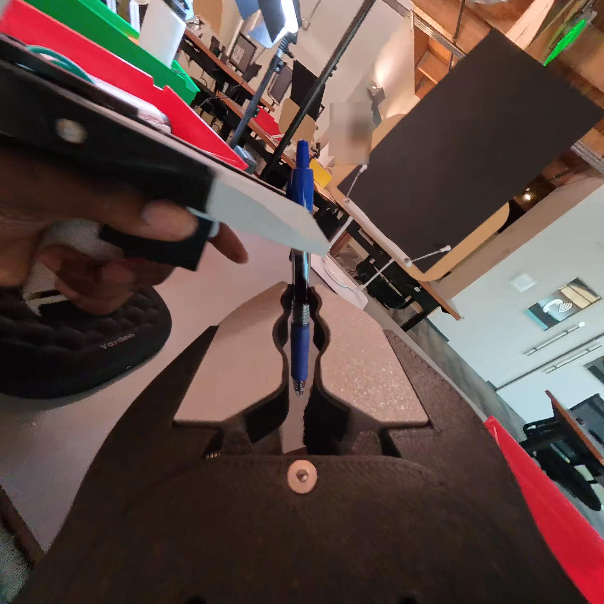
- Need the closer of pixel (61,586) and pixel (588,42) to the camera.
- pixel (61,586)
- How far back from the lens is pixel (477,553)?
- 0.04 metres
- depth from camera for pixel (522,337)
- 4.08 metres
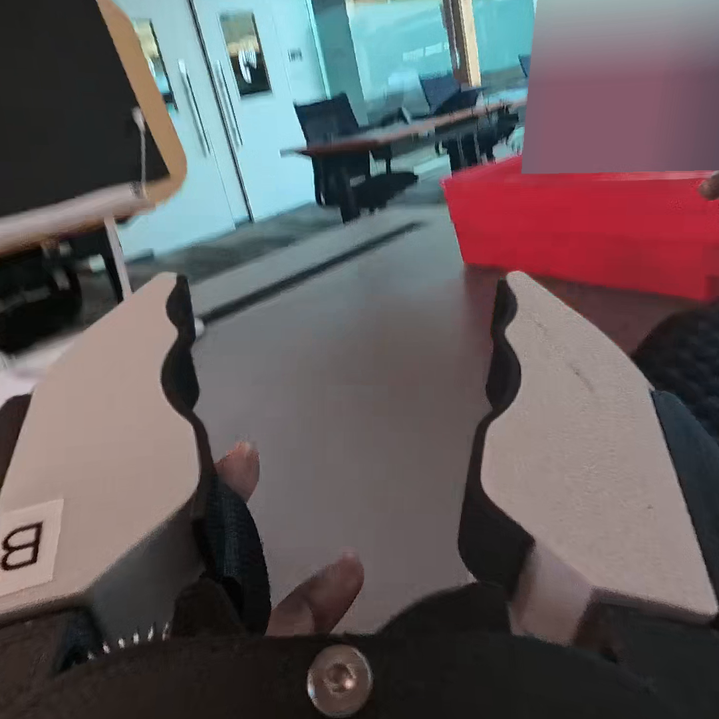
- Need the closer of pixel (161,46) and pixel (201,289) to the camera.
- pixel (201,289)
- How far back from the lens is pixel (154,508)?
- 0.07 metres
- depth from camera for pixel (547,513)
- 0.07 metres
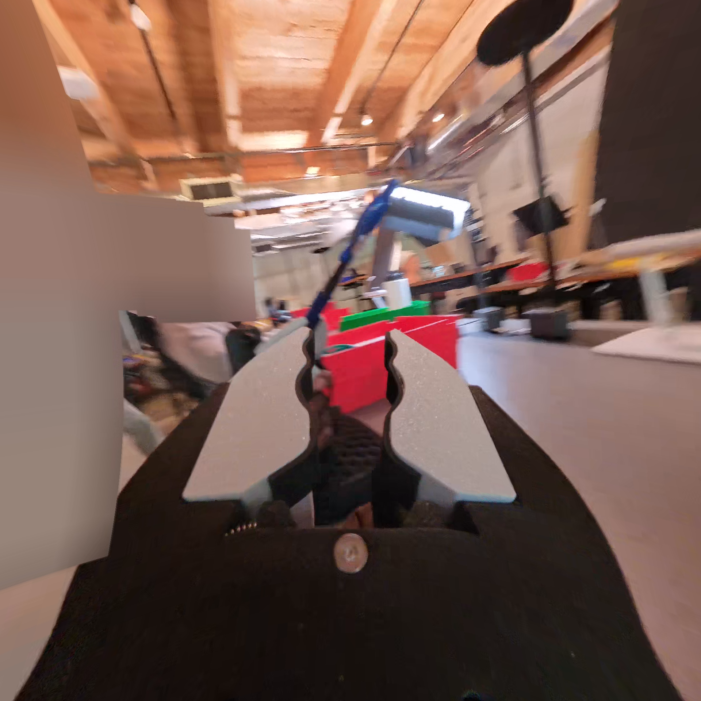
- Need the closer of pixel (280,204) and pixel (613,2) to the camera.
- pixel (613,2)
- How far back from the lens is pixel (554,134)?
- 4.33 metres
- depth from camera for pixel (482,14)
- 2.88 metres
